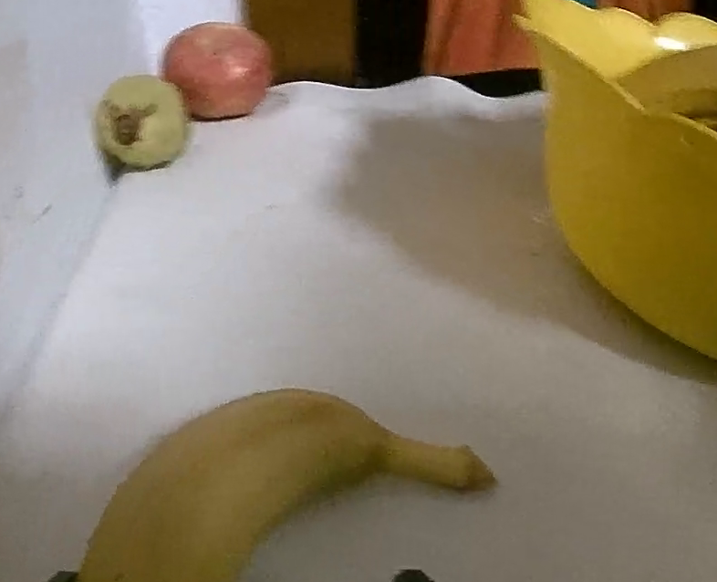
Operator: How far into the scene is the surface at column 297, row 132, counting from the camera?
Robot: About 39.2 cm.
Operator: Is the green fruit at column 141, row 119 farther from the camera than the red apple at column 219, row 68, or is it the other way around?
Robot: The red apple.
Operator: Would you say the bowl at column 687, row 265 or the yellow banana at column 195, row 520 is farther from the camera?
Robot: The bowl.
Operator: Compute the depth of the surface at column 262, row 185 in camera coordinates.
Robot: About 33.5 cm.
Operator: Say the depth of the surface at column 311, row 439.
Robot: About 16.9 cm.
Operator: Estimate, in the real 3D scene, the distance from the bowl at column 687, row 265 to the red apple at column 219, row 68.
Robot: About 28.3 cm.
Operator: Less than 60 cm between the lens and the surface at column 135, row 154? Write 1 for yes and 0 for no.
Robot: 1
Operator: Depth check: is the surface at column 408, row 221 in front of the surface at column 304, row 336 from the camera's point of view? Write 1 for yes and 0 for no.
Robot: 0
